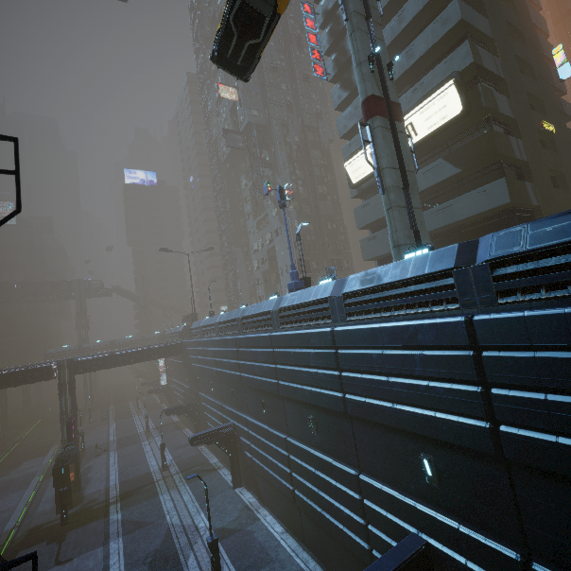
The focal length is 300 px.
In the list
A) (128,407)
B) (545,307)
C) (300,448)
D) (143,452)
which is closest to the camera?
(545,307)

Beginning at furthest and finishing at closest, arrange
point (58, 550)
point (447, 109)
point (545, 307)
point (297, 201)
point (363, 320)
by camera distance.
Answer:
point (297, 201)
point (58, 550)
point (447, 109)
point (363, 320)
point (545, 307)

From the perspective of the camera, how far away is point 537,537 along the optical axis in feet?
24.4

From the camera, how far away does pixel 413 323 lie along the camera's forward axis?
380 inches

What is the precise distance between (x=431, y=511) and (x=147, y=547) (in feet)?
61.5

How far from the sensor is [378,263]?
27.4 m

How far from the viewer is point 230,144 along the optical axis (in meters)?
44.8

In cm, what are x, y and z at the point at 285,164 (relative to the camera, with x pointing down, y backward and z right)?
(-1800, -4439, -6)

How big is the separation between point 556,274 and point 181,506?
2753 cm

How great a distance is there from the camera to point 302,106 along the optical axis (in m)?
47.5

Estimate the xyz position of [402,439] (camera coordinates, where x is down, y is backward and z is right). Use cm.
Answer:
(539, -1071, 410)

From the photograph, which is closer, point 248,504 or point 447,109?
point 447,109

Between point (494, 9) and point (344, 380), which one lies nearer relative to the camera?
point (344, 380)

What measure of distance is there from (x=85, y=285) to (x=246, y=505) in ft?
237

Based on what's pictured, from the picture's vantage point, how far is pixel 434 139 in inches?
809

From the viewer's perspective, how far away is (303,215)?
4621cm

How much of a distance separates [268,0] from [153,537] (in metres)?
28.8

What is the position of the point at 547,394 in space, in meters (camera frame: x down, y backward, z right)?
(2.48, -6.87, 5.96)

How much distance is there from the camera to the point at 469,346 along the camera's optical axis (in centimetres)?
825

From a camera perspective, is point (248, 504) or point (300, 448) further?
point (248, 504)

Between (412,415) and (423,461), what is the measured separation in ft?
4.72

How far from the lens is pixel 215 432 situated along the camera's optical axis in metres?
24.4

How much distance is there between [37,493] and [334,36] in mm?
54510
